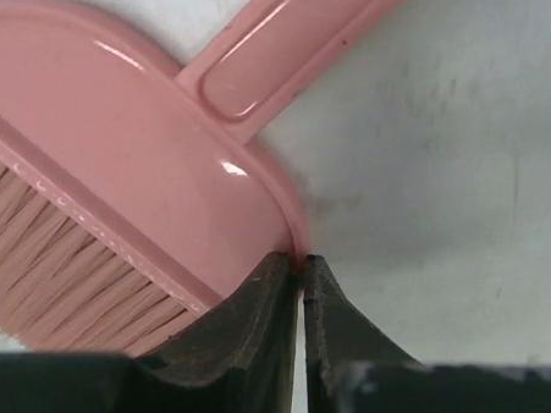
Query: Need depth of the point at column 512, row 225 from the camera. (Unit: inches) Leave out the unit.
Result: 5.4
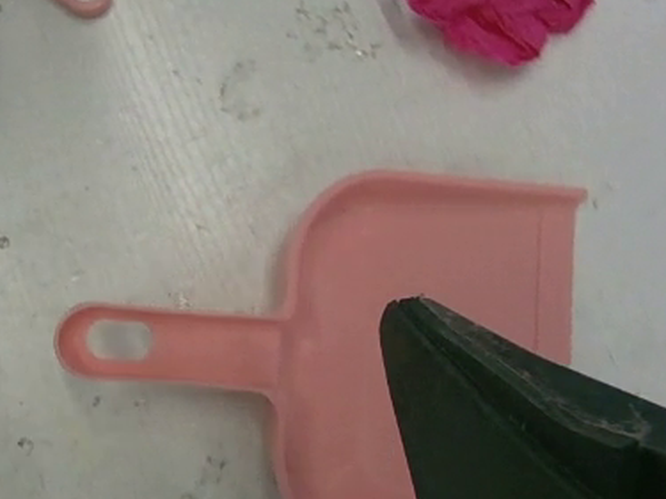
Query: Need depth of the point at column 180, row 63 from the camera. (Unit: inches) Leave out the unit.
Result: 11.9
